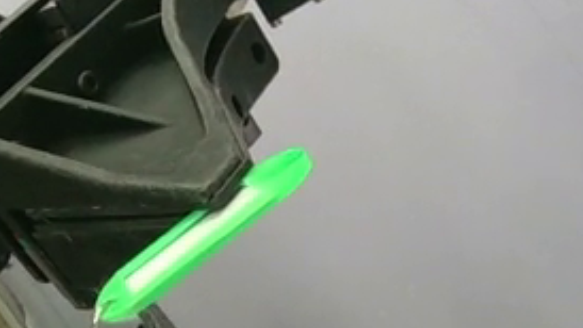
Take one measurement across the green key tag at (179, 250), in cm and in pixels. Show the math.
Physical span ≈ 4.9 cm
Edge pixels: (97, 317), (305, 151)
Span in the image = √((305 - 97)² + (317 - 151)²) = 266 px
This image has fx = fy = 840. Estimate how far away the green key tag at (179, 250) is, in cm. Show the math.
Depth = focal length · physical span / span in the image = 840 · 4.9 / 266 = 15.5 cm
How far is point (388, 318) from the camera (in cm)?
66.9
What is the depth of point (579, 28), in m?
0.536
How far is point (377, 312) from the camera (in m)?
0.669
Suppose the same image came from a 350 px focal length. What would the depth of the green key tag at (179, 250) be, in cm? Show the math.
Depth = focal length · physical span / span in the image = 350 · 4.9 / 266 = 6.4 cm
